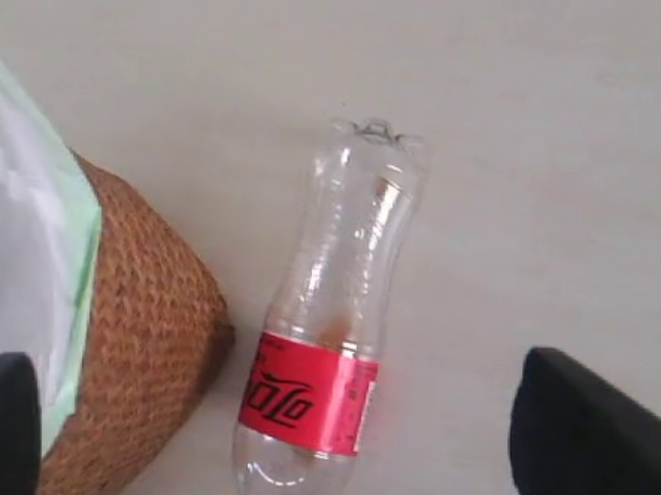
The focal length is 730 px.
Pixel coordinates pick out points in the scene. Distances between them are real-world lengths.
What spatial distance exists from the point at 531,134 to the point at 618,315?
0.332 feet

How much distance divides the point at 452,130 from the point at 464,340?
11.5cm

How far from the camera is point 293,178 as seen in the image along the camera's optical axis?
430 mm

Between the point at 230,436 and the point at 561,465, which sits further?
the point at 230,436

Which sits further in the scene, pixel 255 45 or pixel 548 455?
pixel 255 45

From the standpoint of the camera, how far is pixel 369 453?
0.391m

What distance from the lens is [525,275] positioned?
386 mm

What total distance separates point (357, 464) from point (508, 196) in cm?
16.1

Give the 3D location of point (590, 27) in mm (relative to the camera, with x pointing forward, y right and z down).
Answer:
(400, 138, -118)

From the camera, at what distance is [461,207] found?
0.400m

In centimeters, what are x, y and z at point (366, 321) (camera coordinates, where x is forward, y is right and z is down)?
(40.3, 1.9, 4.0)

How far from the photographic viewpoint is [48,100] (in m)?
0.489

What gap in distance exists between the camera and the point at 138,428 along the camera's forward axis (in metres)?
0.342

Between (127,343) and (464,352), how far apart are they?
6.88 inches

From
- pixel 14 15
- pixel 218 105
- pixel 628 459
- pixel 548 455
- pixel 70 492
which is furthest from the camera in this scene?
pixel 14 15

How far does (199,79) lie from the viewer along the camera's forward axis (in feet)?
1.509

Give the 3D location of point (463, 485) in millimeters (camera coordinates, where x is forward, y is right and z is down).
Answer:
(377, 65, 117)

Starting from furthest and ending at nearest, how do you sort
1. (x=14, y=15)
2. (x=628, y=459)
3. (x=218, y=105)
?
(x=14, y=15)
(x=218, y=105)
(x=628, y=459)

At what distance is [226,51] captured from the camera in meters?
0.458

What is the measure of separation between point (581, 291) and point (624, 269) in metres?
0.023

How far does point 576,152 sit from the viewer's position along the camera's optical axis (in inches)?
15.35

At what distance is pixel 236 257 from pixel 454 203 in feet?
0.422
